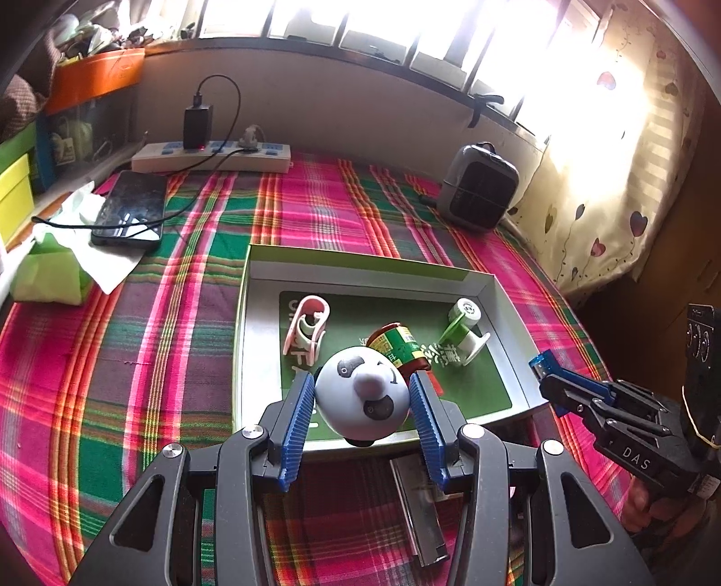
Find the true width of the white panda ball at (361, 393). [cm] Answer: I'd put it at 3.7 centimetres.
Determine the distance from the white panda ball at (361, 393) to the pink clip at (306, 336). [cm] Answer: About 8.9 centimetres.
